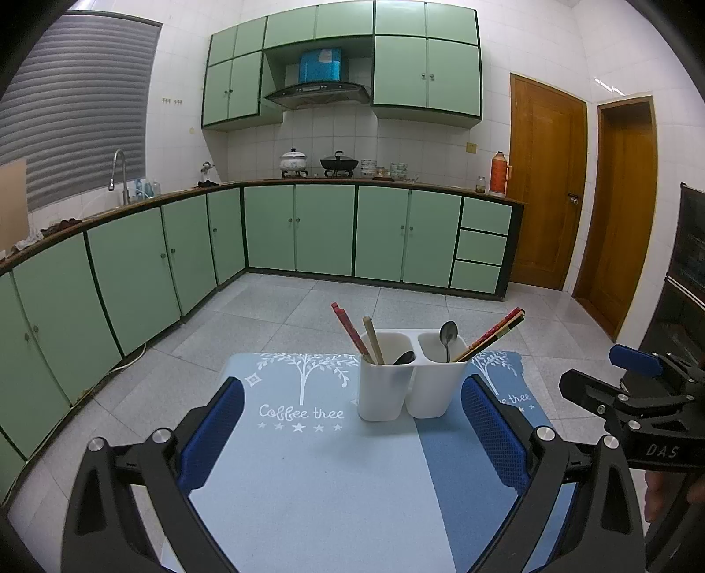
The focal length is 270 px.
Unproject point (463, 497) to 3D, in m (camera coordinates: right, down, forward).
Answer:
(0.143, 0.254, 0.256)

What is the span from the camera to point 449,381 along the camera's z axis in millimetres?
342

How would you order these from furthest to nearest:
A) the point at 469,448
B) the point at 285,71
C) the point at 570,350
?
the point at 285,71 → the point at 570,350 → the point at 469,448

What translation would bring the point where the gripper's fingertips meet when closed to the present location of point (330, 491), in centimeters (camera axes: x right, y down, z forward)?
(-2.7, 20.2, 14.2)

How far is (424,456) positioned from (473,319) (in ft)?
4.989

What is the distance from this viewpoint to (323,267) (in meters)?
2.096

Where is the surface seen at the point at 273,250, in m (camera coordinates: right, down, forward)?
(-0.642, -0.406, 2.119)

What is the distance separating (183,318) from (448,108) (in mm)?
2301

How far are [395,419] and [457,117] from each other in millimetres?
2032

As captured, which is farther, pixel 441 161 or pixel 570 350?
pixel 441 161

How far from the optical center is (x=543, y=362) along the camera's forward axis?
1.247m

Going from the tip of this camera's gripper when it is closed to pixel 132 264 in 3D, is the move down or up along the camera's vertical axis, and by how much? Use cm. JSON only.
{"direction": "up", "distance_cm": 21.5}

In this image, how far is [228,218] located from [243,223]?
0.223 metres

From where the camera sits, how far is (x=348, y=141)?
6.850 ft

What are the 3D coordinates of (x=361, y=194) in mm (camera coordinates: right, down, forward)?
(60, -731, 1781)

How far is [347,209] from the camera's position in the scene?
1.850 m

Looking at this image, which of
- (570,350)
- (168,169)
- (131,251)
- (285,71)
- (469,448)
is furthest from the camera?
(285,71)

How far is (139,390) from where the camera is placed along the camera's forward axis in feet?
3.081

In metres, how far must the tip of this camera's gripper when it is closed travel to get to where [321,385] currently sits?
0.335

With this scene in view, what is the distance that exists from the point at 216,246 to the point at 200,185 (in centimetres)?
48.9

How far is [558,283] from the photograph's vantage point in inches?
87.02

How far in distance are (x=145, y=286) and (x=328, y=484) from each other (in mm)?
1414

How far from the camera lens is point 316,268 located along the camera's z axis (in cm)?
211.3

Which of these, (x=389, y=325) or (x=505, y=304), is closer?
(x=389, y=325)

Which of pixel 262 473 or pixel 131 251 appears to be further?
pixel 131 251

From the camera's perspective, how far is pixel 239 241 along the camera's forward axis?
80.90 inches

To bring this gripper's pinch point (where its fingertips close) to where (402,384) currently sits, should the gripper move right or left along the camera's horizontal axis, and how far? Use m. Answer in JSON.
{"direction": "right", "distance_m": 0.066}
